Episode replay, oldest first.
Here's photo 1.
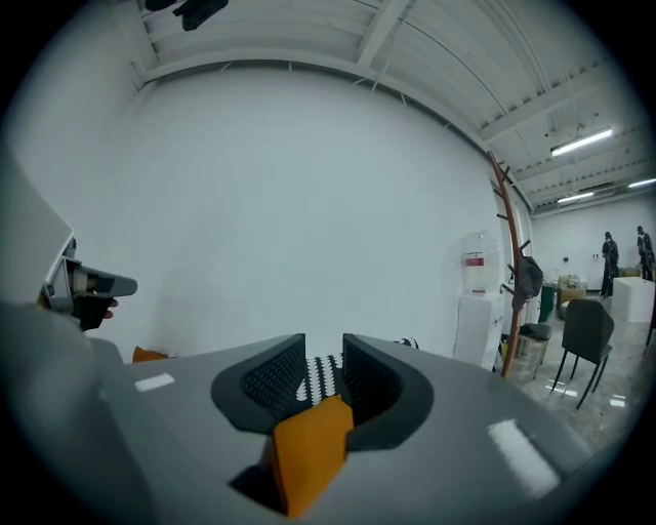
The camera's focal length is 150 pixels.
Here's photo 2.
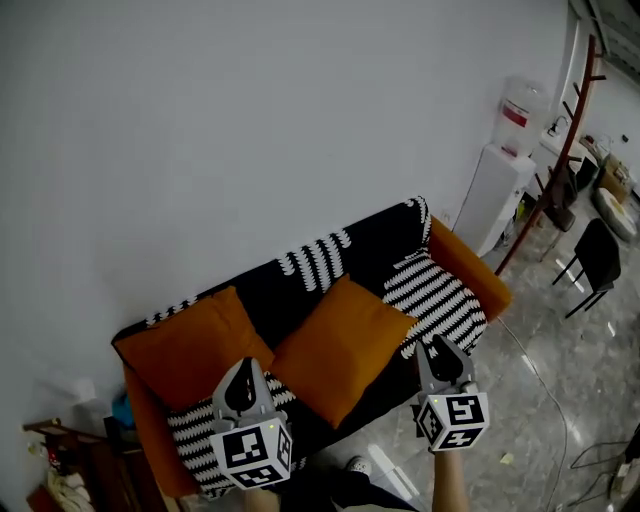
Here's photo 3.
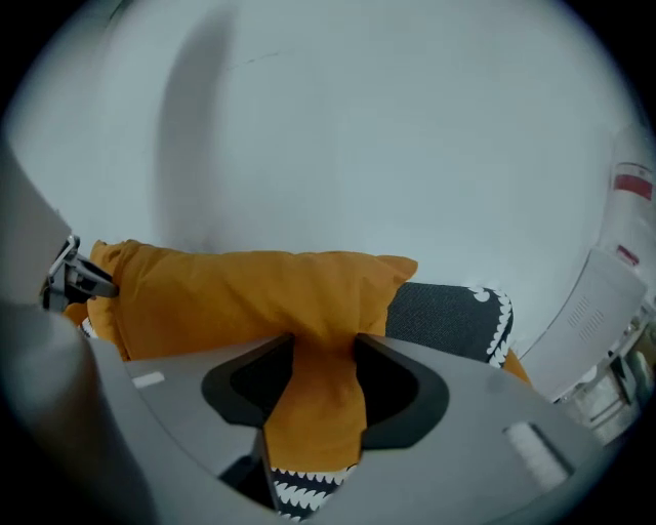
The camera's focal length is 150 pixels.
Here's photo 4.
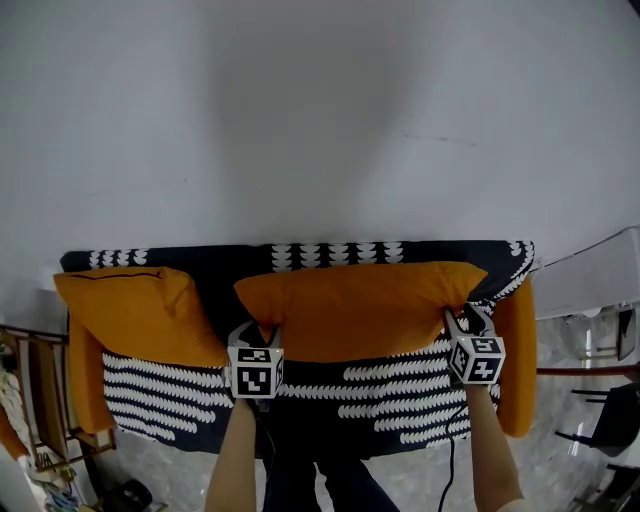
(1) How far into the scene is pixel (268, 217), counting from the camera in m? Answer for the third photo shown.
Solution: 0.242 meters
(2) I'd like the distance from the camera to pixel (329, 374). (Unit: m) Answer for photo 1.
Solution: 0.621 meters
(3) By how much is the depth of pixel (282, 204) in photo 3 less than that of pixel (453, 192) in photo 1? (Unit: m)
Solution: 0.840 meters
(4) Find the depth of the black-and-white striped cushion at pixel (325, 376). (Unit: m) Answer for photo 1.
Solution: 0.611 meters
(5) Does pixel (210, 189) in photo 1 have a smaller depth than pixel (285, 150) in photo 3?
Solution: nope
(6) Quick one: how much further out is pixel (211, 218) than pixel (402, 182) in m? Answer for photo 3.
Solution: 0.073 meters
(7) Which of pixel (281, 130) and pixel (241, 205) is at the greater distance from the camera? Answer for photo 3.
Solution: pixel (241, 205)
